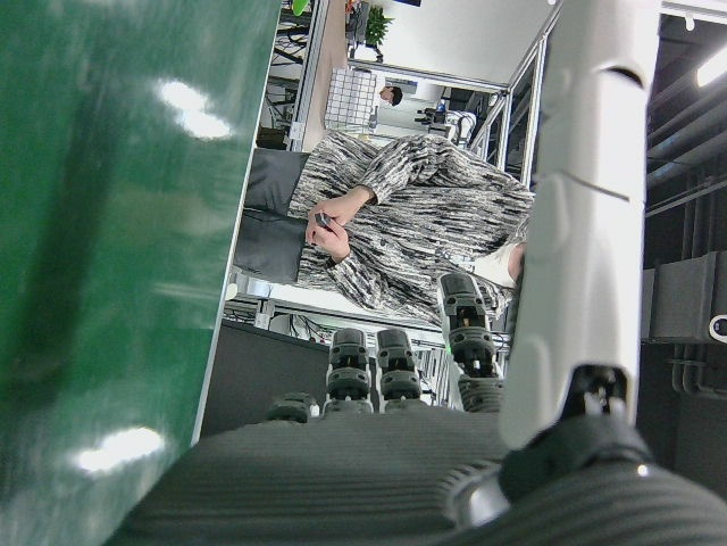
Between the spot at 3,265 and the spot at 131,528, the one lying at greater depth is the spot at 3,265.
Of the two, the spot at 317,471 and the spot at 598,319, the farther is the spot at 598,319.
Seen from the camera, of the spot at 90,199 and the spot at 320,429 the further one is the spot at 90,199.
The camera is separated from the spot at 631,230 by 143 millimeters.
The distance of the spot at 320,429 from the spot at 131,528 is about 46 millimeters.
